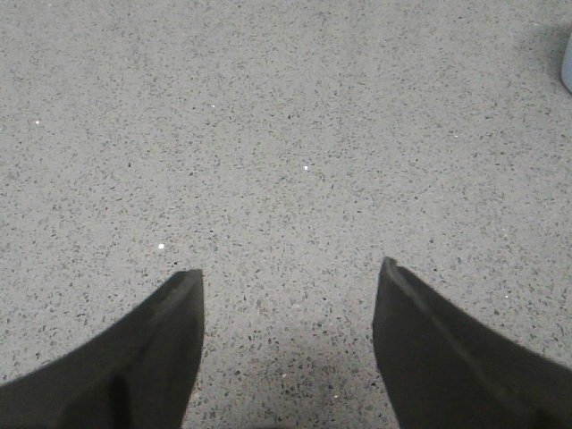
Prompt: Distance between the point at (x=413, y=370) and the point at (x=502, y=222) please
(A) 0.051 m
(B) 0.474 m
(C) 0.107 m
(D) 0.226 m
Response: D

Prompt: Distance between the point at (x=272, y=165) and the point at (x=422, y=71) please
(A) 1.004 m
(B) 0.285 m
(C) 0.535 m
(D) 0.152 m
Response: D

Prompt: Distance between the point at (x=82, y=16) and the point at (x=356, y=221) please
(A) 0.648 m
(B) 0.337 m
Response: B

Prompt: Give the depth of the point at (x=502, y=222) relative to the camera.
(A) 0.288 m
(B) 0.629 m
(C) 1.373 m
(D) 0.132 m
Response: A

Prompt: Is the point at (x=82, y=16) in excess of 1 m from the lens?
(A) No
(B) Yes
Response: A

